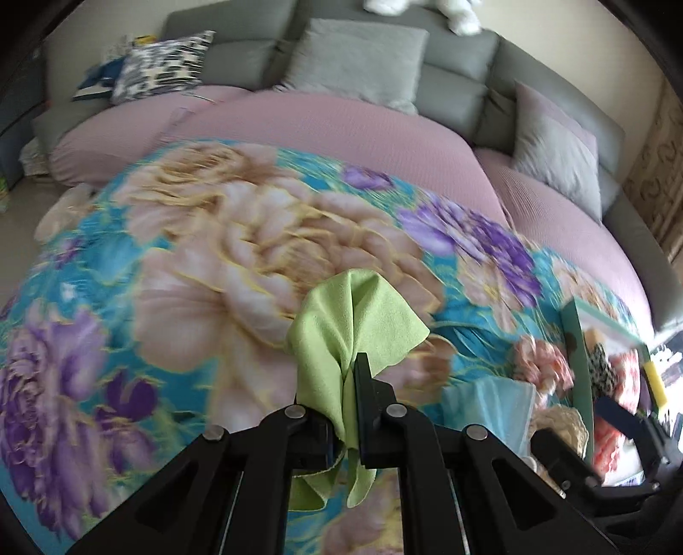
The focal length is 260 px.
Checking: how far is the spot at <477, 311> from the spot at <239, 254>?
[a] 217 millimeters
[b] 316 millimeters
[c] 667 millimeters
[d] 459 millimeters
[a]
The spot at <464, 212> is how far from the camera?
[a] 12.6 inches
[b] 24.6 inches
[a]
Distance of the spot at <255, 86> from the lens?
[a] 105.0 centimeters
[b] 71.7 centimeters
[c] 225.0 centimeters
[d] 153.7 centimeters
[b]
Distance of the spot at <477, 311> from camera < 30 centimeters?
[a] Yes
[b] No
[a]
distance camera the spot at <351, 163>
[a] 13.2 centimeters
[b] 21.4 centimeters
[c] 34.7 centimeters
[c]
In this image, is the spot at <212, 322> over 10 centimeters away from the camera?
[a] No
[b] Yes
[b]
